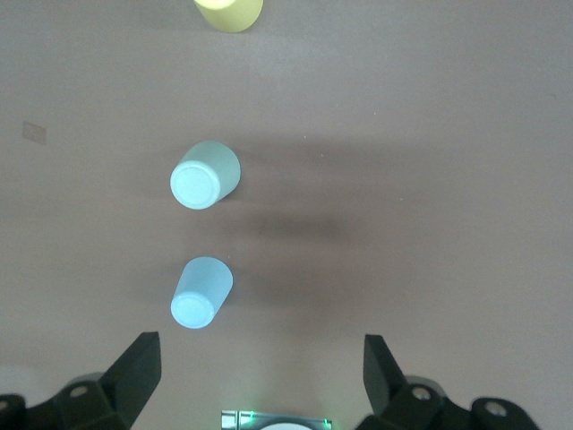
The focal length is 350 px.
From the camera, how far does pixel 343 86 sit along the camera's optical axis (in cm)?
41.9

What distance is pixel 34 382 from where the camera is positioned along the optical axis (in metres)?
0.604

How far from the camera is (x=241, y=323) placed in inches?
21.59

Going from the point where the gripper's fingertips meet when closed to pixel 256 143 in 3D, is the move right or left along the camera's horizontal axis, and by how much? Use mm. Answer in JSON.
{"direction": "left", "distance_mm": 31}

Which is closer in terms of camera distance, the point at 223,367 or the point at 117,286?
the point at 117,286

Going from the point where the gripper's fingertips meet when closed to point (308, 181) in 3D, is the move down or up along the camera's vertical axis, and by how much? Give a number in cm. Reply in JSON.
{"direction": "up", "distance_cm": 10.6}

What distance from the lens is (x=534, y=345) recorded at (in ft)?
1.798

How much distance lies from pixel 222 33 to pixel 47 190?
322 millimetres

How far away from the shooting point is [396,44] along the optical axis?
401mm

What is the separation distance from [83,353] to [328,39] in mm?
613

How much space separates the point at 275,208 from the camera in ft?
1.567

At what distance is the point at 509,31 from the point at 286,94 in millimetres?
265

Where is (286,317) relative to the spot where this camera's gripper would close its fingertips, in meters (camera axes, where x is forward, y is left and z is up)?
(0.378, -0.007, -0.098)

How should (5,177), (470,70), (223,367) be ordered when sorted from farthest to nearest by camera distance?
(223,367) > (5,177) > (470,70)

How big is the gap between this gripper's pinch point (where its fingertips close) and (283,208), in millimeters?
322

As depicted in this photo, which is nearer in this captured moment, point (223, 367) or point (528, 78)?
point (528, 78)

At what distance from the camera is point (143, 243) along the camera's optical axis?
502mm

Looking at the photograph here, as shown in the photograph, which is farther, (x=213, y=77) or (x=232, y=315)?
(x=232, y=315)

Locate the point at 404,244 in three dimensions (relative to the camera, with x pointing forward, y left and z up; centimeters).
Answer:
(49.1, -16.4, -3.9)

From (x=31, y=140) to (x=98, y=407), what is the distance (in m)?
0.479

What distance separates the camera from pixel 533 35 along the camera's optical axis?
394mm

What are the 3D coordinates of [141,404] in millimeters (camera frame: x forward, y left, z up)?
(130, 56, -71)

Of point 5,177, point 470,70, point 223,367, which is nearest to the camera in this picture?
point 470,70

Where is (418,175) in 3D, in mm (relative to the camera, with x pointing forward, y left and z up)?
(455, -171, 54)

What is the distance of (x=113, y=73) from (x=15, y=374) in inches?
21.66

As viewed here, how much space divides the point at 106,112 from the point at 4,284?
1.087ft

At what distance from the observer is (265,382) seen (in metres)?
0.591
